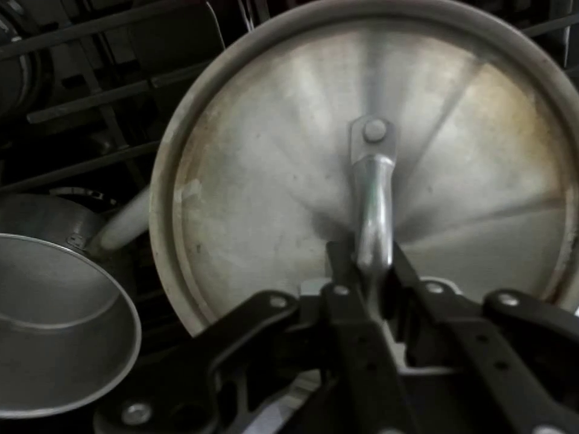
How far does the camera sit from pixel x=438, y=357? The depth is 0.106 m.
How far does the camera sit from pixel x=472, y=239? The depth is 0.178 m.
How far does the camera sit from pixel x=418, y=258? The depth is 0.177 m.
